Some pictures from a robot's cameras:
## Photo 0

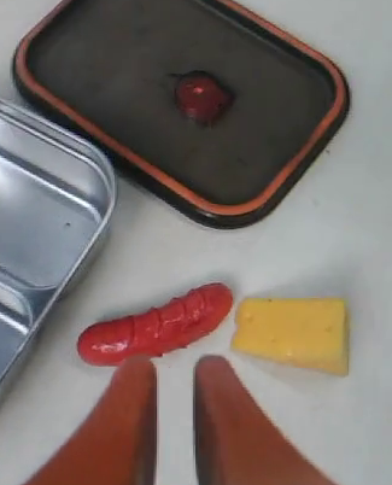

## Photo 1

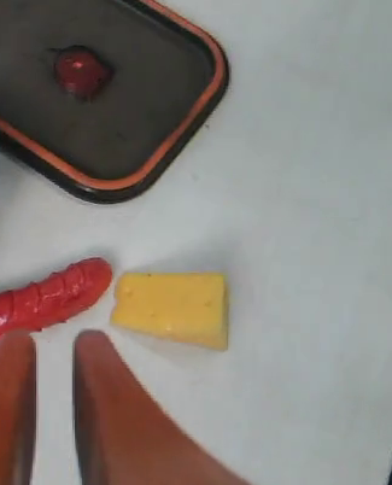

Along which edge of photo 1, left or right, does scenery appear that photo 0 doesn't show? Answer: right
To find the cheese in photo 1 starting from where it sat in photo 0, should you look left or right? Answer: left
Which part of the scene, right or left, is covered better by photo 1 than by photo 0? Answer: right
